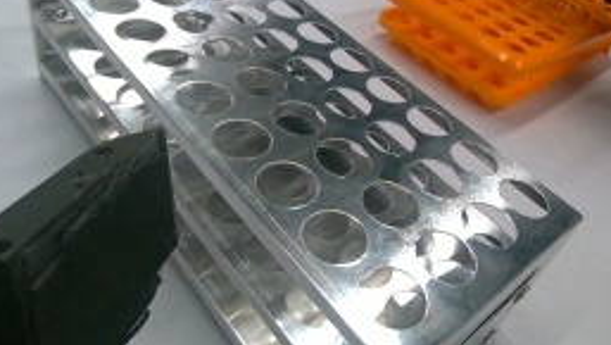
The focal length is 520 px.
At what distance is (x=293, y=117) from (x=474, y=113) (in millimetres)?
204

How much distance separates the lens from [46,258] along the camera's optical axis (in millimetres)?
64

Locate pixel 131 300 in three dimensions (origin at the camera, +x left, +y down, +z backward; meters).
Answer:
(0.025, 0.019, -0.081)

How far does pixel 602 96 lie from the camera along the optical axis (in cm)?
40.3

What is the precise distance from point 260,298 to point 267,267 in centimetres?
1.1

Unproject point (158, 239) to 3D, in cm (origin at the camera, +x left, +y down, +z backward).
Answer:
(2.3, 1.0, -8.7)

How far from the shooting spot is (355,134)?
0.182 m

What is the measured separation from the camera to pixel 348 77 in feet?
0.685

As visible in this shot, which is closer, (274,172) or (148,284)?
(148,284)

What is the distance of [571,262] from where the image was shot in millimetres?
259

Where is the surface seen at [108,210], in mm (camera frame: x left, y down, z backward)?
(26, 5, -74)

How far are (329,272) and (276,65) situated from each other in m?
0.097

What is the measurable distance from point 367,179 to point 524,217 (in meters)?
0.055

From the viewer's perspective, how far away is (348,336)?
12.9cm

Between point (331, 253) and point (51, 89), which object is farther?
point (51, 89)

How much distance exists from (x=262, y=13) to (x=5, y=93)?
13.9 centimetres

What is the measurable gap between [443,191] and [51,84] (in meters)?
0.206

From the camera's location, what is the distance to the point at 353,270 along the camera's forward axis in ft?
0.457

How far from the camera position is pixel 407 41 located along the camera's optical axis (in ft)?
1.211

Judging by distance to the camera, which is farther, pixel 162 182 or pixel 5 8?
pixel 5 8

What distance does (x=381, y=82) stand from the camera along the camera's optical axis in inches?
8.57

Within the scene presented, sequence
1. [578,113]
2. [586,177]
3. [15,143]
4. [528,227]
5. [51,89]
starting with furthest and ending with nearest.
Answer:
[578,113] > [586,177] > [51,89] > [15,143] > [528,227]

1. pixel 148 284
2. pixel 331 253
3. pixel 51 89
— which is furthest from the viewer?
pixel 51 89
